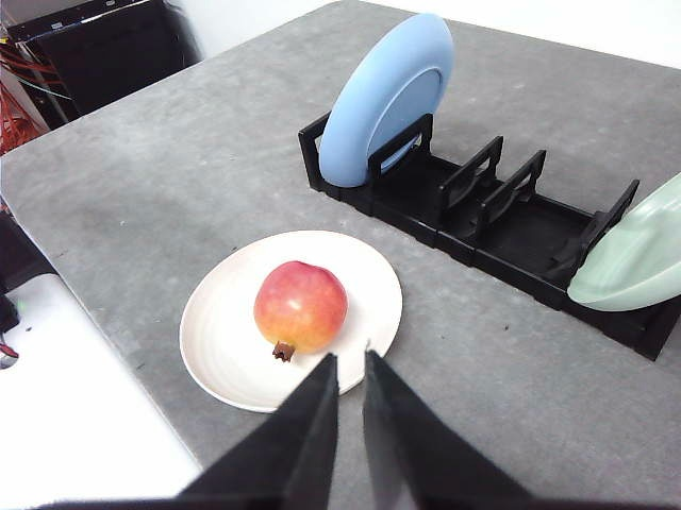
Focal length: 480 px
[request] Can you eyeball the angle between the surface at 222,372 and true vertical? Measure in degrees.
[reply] 71
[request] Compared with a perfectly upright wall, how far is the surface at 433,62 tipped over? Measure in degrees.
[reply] 7
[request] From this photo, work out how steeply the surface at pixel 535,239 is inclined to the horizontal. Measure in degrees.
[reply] 0
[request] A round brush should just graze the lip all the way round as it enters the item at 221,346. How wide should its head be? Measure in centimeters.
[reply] 18.6
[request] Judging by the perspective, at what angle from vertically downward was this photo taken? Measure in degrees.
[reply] 45
